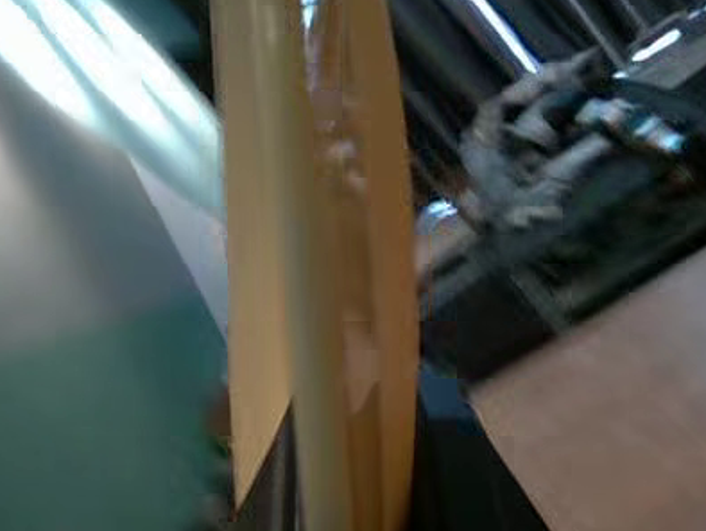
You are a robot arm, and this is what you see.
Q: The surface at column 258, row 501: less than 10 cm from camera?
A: yes
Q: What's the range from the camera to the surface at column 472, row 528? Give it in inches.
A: It's roughly 2.8 in from the lens.
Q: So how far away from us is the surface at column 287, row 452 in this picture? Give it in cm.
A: Looks like 7.4 cm.
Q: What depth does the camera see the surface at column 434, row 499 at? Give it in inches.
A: 2.9 in.
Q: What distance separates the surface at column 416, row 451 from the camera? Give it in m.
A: About 0.080 m.
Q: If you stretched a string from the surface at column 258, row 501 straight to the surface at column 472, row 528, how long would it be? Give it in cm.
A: Roughly 2.1 cm in a straight line.
